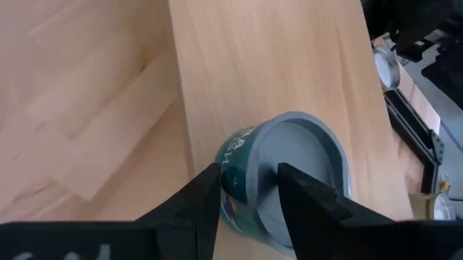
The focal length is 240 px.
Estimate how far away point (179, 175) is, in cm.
25.7
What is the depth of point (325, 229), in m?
0.064
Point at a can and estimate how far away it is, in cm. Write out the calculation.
Location: (293, 139)
Endpoints: (232, 229), (326, 126)
Apparent size = √((326 − 232)² + (229 − 126)²) = 139 px
Actual size ≈ 6.7 cm
Depth = focal length × actual size / apparent size = 240 × 6.7 / 139 = 11.6 cm
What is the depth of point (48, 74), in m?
0.214
